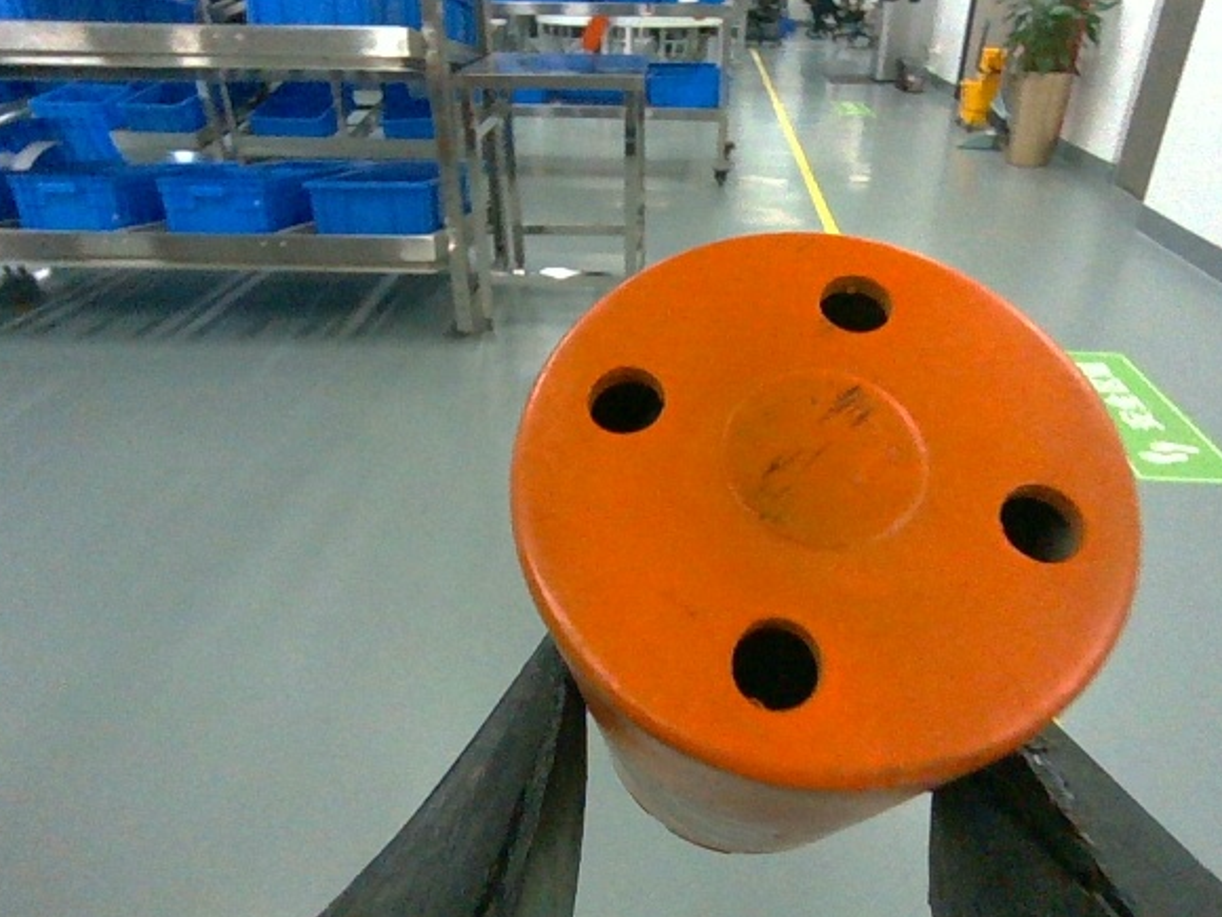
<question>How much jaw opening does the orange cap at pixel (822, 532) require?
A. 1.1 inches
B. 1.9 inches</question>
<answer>B.</answer>
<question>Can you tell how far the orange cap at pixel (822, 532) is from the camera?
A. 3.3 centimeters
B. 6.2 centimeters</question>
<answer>B.</answer>
